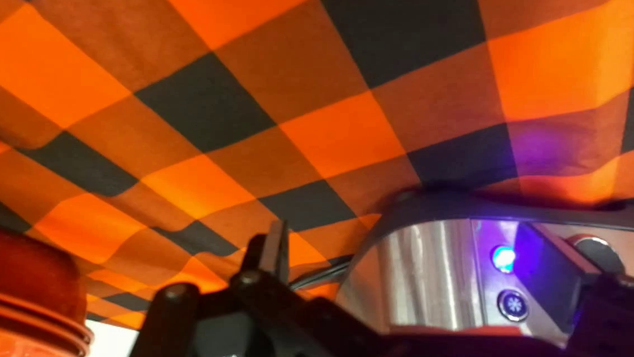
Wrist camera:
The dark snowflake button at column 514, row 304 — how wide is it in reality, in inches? 0.4 inches
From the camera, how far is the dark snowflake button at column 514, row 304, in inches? 5.9 inches
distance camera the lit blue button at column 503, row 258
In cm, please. 15.8 centimeters
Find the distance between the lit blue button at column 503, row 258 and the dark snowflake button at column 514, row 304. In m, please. 0.018 meters
